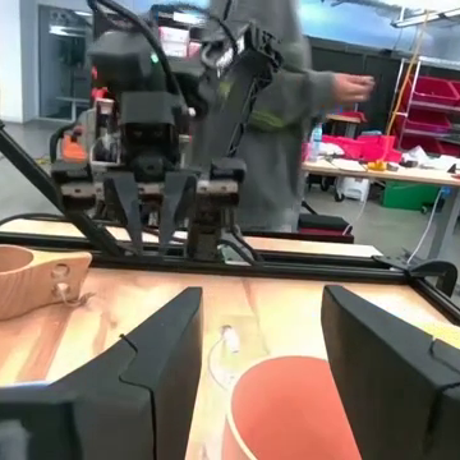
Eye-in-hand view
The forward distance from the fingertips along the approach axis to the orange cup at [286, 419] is 5.4 centimetres.
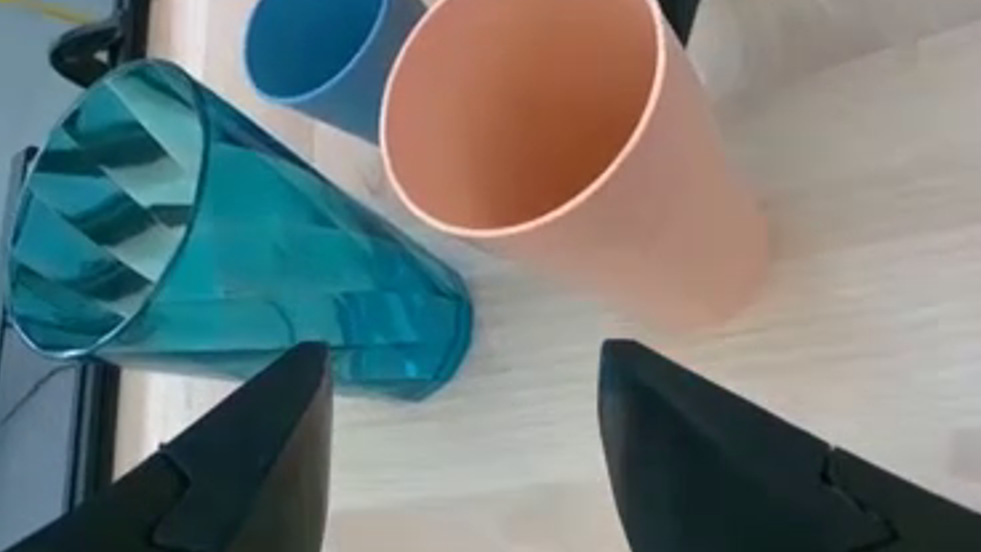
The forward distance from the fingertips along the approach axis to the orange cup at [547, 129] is 15.1 centimetres.
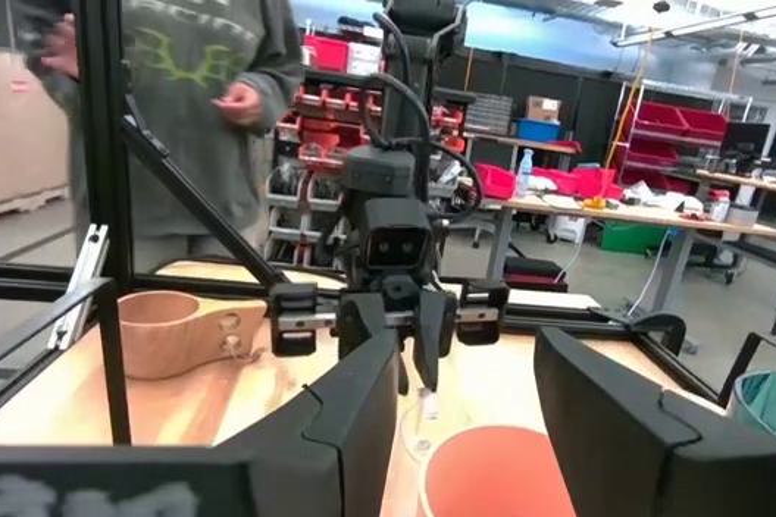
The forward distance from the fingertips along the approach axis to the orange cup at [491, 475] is 5.4 centimetres.
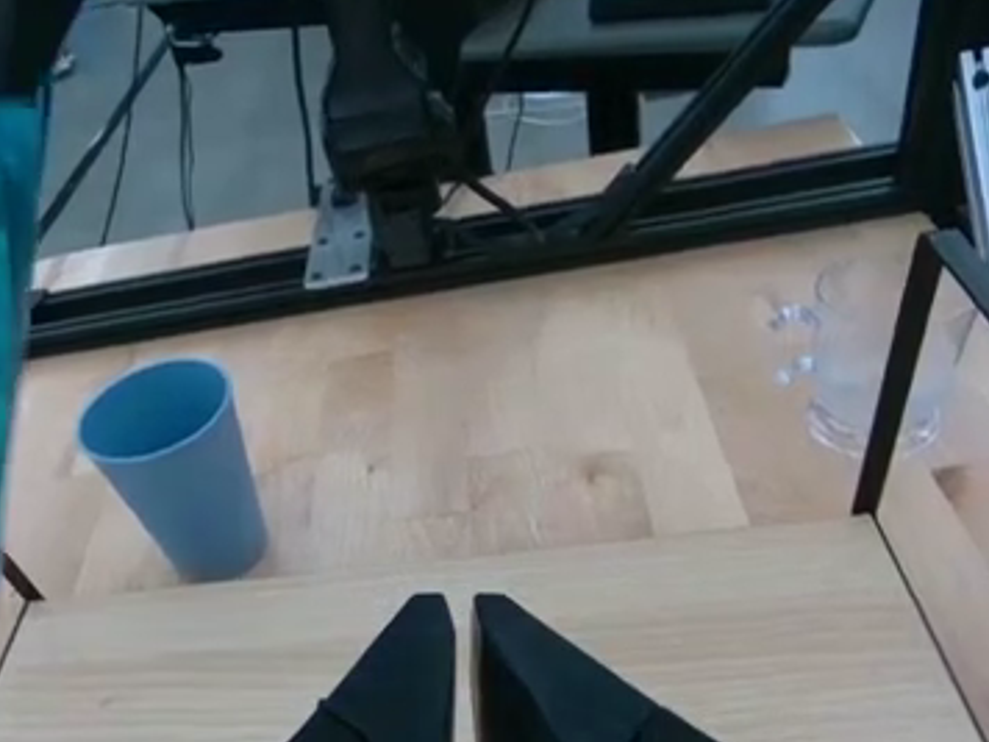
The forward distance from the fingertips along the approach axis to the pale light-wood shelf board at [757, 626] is 22.2 centimetres.
